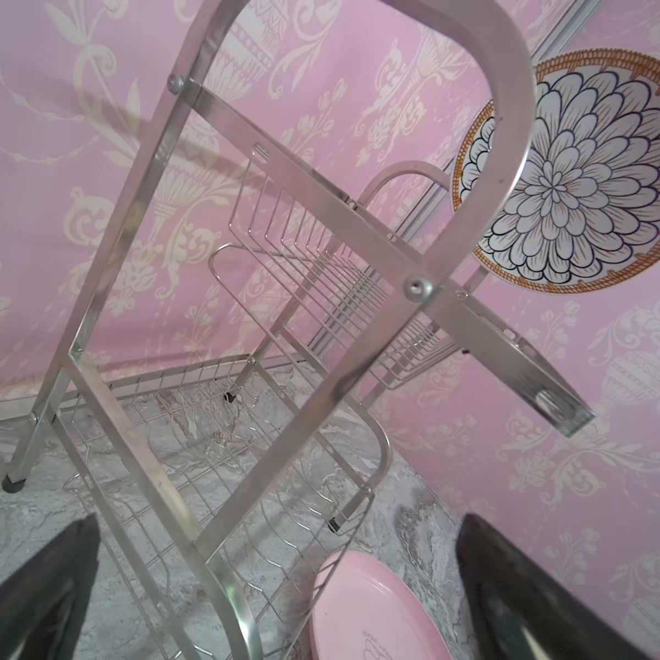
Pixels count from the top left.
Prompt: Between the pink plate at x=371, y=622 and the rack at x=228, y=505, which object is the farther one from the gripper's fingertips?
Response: The pink plate

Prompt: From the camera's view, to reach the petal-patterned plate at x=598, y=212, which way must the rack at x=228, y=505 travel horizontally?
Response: Right

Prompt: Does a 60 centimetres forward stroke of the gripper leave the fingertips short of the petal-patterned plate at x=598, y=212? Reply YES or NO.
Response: NO

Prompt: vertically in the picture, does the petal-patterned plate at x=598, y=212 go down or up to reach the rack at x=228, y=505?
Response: Down

